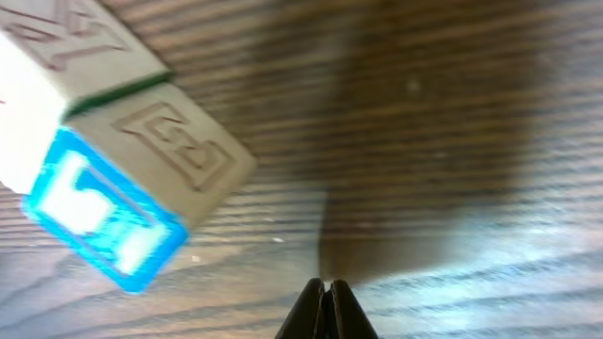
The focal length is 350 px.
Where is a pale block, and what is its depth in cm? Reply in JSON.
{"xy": [147, 162], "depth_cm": 6.8}
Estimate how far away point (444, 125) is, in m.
0.073
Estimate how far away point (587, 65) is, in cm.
6.2
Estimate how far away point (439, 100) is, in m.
0.072
